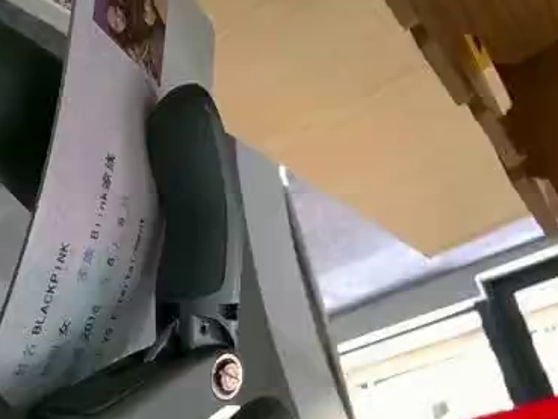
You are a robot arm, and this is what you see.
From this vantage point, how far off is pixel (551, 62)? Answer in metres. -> 0.21 metres.
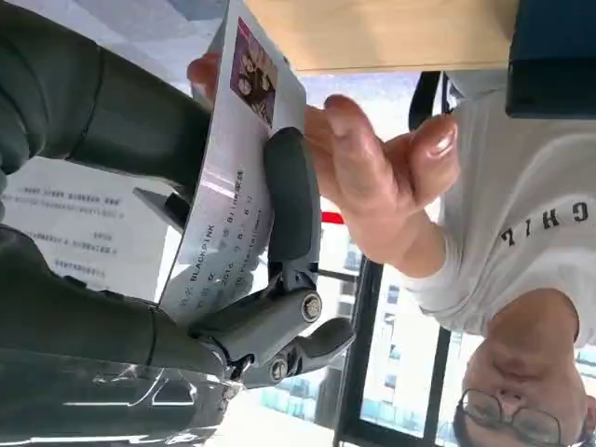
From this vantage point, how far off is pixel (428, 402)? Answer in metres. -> 3.01 metres.
